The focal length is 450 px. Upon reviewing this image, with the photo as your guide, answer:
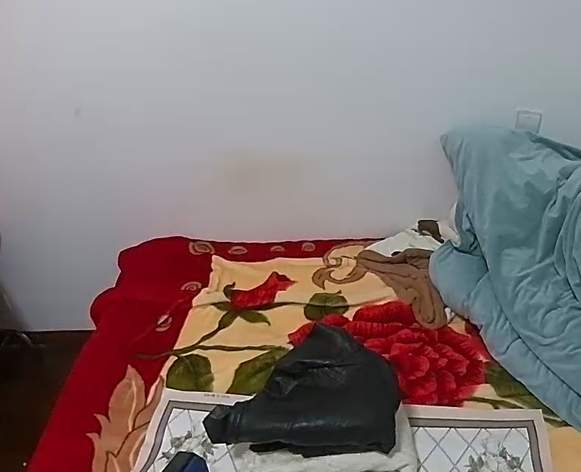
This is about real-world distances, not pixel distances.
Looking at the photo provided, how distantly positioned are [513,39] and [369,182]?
24.71 inches

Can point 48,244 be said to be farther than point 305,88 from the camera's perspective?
Yes

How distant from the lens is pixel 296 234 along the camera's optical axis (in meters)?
1.52

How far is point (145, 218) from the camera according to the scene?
158.1 centimetres

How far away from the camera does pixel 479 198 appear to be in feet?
3.45

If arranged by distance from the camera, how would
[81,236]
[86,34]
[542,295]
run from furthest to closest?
1. [81,236]
2. [86,34]
3. [542,295]

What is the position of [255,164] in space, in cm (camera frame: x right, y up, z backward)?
(-11.5, 23.0, -142.1)

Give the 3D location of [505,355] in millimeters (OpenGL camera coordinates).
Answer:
(489, -265, -908)

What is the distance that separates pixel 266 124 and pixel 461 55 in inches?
23.80

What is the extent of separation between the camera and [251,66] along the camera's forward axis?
1266 millimetres

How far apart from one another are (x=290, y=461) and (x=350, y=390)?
17.6cm

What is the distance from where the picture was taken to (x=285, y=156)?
1395 millimetres

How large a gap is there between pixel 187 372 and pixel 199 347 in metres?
0.09

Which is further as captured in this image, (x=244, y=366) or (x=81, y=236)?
(x=81, y=236)

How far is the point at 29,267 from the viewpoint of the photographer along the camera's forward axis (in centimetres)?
178.6

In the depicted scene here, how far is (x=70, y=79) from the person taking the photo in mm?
1346

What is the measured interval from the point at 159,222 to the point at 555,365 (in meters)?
1.34

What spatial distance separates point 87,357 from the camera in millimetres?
1136

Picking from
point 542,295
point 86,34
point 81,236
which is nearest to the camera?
point 542,295

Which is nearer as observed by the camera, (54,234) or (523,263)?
(523,263)

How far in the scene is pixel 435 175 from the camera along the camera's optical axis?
4.372ft

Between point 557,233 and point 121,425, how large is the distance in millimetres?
1125

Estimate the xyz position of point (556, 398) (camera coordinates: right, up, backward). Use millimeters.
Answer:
(558, -333, -775)
